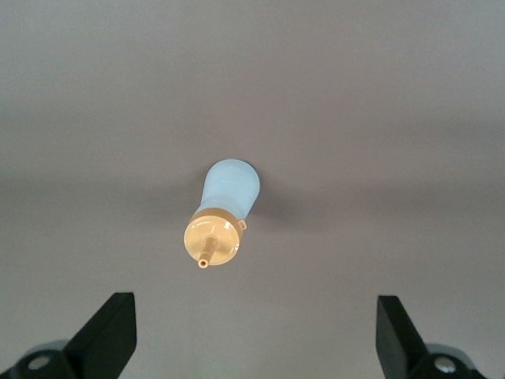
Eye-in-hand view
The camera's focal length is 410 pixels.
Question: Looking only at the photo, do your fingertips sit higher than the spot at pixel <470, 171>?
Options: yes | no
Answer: no

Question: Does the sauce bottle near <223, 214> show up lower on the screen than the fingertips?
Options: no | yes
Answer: no

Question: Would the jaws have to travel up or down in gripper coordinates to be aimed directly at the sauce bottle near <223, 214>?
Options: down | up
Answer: down

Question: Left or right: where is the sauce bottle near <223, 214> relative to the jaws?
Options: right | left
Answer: left

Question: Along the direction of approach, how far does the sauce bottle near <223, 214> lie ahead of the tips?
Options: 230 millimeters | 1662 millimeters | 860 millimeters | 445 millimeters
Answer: 230 millimeters

